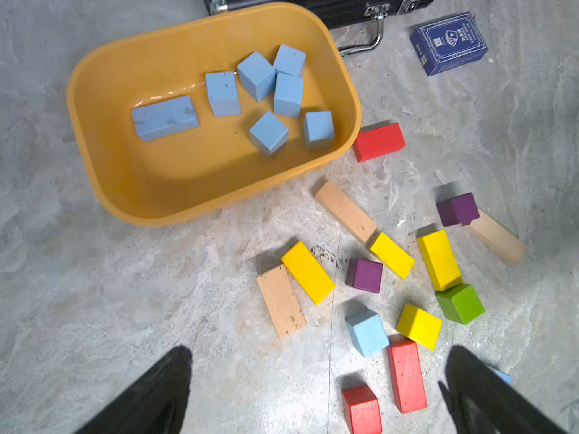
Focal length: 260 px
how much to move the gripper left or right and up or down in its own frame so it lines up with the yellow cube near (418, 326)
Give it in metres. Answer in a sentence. In the tool frame, pointing the fingers straight at the yellow cube near (418, 326) calls for a shift of 0.103 metres right and 0.133 metres down.
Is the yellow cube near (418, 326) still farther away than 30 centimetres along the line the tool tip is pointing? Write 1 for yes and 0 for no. 0
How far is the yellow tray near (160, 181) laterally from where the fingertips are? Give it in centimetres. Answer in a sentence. The sideways correction needed to align the end effector with the yellow tray near (160, 181) is 16.9 centimetres left.
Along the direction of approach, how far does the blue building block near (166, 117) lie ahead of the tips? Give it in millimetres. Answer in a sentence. Moving straight along its axis, the tool tip reaches the level of the blue building block near (166, 117) after 223 millimetres.
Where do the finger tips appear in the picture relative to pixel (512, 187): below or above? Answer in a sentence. In the picture, the finger tips are below pixel (512, 187).
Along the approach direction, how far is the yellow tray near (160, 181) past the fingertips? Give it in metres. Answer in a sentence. Measured along the approach axis, the fingertips are short of the yellow tray near (160, 181) by 0.197 metres.
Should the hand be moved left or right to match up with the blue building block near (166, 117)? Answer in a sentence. Compared with the jaws, the blue building block near (166, 117) is off to the left.
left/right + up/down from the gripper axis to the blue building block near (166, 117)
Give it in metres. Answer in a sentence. To line the gripper up with the blue building block near (166, 117) in its own frame, it should move 0.161 metres left and 0.045 metres up.
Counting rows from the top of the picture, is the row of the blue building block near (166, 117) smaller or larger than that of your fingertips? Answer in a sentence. The row number is smaller for the blue building block near (166, 117).
